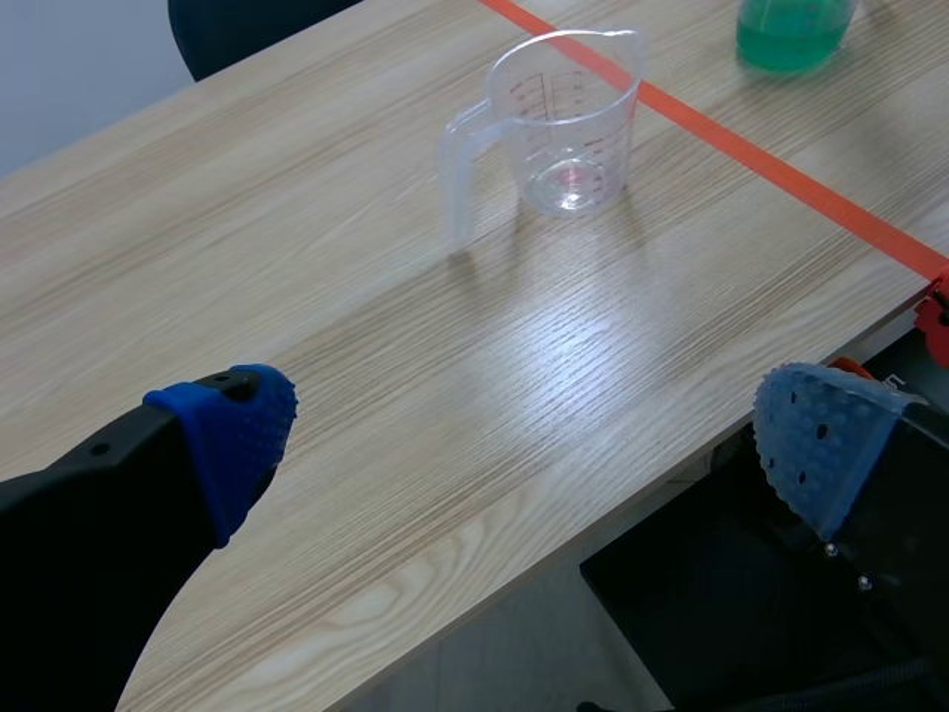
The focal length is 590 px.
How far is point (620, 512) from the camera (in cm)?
28.8
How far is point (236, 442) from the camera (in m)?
0.094
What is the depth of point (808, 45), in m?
0.414
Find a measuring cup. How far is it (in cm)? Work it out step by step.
Pixel: (561, 122)
Edge pixels: (439, 158), (634, 106)
Size in the image = sqrt((634 - 439)^2 + (158 - 106)^2) = 202 px
Physical size ≈ 11.6 cm
Depth = focal length * physical size / size in the image = 590 * 11.6 / 202 = 33.9 cm
